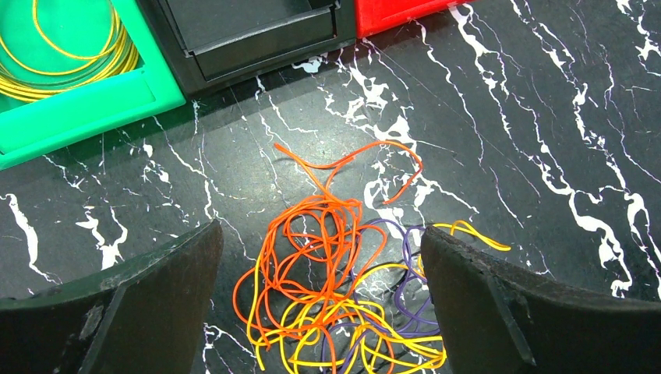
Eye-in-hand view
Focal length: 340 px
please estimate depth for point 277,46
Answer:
0.215 m
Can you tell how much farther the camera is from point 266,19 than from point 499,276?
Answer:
0.166 m
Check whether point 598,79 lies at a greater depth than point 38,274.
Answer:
yes
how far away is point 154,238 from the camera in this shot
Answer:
0.228 m
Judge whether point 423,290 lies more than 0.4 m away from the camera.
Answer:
no
